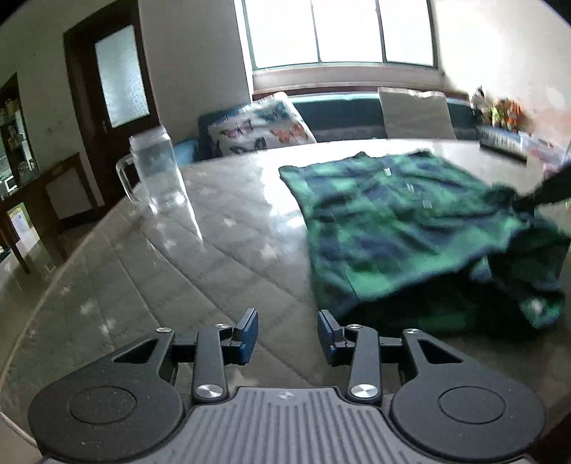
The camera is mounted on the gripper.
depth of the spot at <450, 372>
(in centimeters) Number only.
6.1
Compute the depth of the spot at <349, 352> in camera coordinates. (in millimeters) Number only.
105
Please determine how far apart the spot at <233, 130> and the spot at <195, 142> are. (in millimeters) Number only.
332
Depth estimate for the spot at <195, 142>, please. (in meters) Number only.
1.706
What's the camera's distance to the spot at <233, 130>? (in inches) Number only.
62.0
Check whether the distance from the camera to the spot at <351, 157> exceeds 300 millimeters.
Yep
